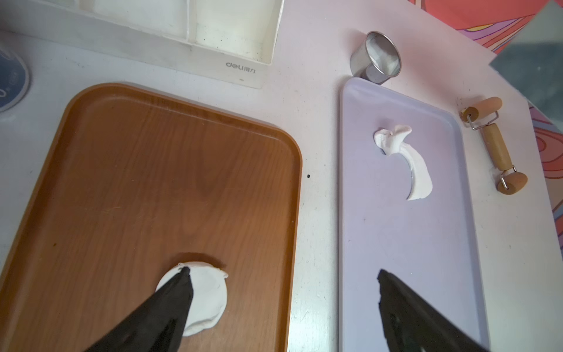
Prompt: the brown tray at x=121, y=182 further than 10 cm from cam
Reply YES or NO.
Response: YES

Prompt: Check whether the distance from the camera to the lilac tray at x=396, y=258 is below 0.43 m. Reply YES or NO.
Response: YES

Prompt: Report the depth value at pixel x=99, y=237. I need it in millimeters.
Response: The depth is 166 mm.

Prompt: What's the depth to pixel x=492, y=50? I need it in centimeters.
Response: Somewhere near 52.6 cm.

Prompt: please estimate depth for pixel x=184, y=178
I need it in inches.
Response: 7.8 in, roughly.

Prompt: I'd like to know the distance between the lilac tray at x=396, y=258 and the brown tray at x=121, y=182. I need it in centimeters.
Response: Looks like 33.4 cm.

